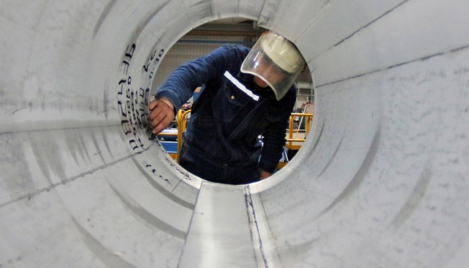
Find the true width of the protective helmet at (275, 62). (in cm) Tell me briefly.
roughly 23 centimetres
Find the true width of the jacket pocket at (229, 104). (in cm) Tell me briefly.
roughly 14 centimetres
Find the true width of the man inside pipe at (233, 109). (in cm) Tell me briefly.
roughly 58 centimetres
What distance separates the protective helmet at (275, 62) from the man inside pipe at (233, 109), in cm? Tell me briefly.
roughly 30 centimetres
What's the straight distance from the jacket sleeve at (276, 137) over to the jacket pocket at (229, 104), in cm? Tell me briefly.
About 36 centimetres, straight-line.
